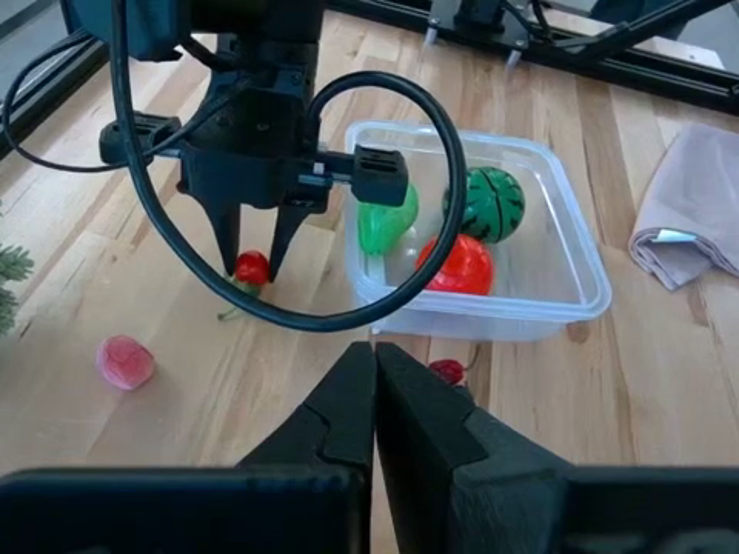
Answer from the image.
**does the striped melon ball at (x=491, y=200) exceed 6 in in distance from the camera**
yes

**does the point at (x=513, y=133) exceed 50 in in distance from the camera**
no

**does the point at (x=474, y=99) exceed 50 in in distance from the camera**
no

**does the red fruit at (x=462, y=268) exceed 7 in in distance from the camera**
yes

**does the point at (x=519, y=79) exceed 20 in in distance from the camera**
yes

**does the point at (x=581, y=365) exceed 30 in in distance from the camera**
no

